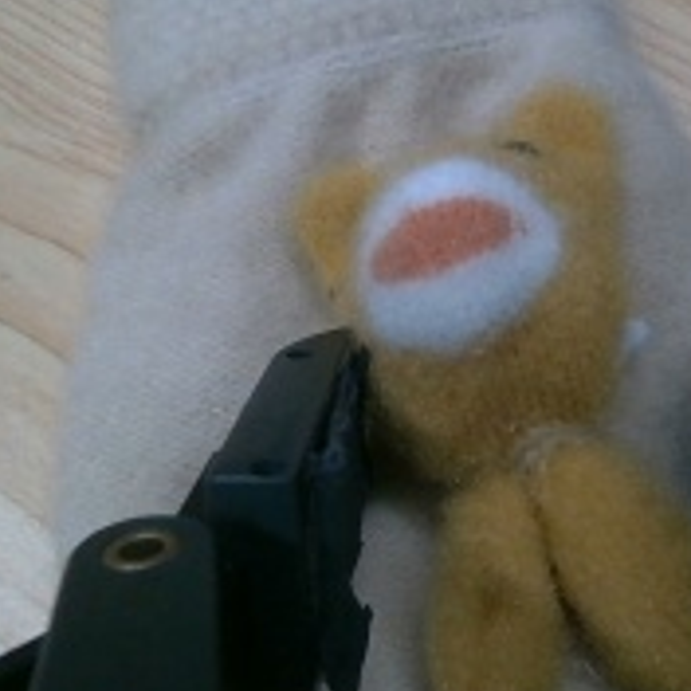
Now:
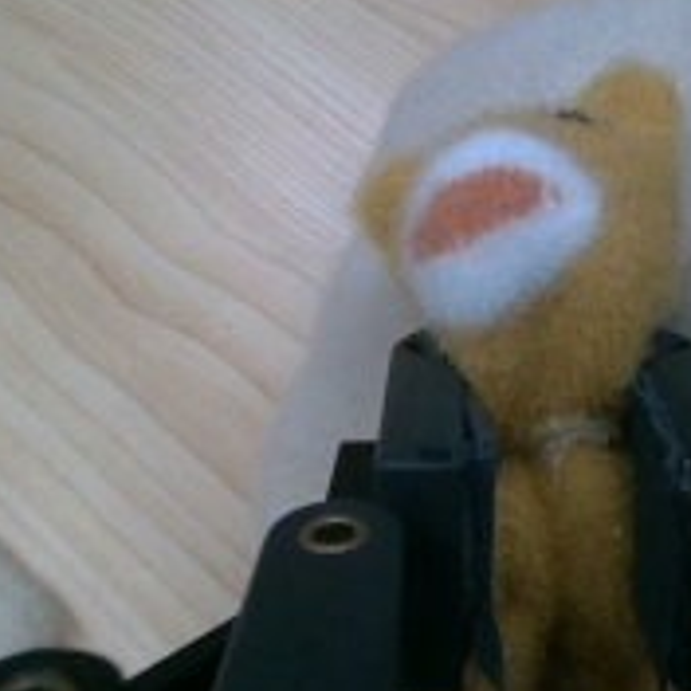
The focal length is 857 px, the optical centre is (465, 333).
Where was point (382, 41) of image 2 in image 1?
out of view
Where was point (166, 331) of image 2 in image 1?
out of view
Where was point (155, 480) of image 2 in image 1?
out of view
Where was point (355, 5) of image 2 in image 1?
out of view
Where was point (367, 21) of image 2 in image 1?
out of view
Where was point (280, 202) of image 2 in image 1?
[65, 76]
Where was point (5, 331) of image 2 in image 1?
out of view
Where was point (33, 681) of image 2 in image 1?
on the gripper
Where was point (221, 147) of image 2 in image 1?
out of view
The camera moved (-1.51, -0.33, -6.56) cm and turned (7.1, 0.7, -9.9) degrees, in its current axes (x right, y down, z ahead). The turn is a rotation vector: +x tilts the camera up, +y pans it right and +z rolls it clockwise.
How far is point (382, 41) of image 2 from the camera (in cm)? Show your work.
Match in image 1: out of view, so can't triangulate
Depth by eye ≈ 23.4 cm
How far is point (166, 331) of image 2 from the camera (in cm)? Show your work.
Match in image 1: out of view, so can't triangulate
Depth by eye ≈ 19.0 cm
